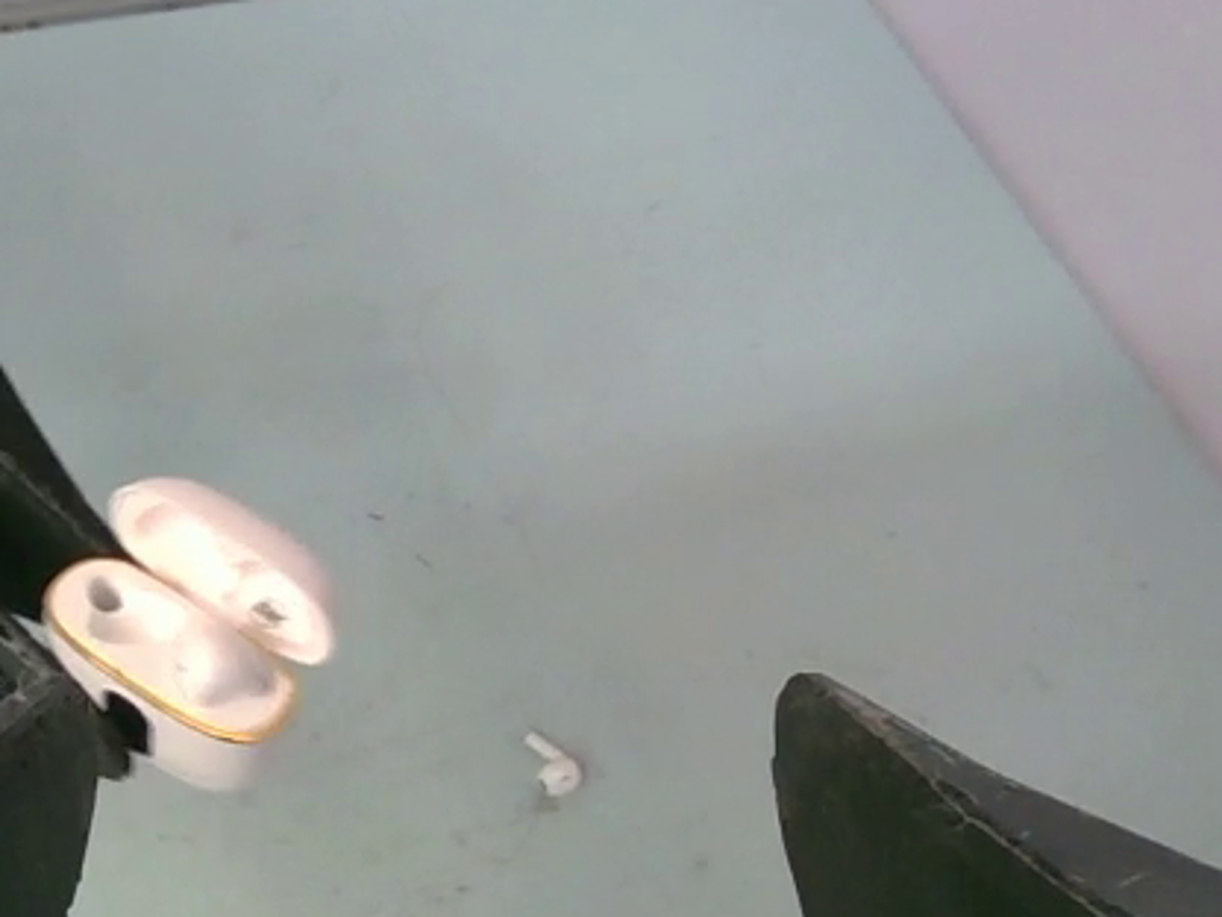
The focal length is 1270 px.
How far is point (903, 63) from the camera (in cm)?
81.1
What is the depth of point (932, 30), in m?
0.799
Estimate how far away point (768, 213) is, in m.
0.727
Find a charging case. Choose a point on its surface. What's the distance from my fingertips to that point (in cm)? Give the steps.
Where the fingertips would meet: at (429, 698), depth ≈ 14.9 cm
Charging case: at (189, 618), depth ≈ 24.0 cm
Ahead = object depth − fingertip depth = 24.0 − 14.9 = 9.1 cm
Right of the fingertips ≈ -4.6 cm
Down from the fingertips ≈ -0.4 cm
Straight-line distance = √(ahead² + right² + down²) = √(9.1² + (-4.6)² + (-0.4)²) = 10.2 cm
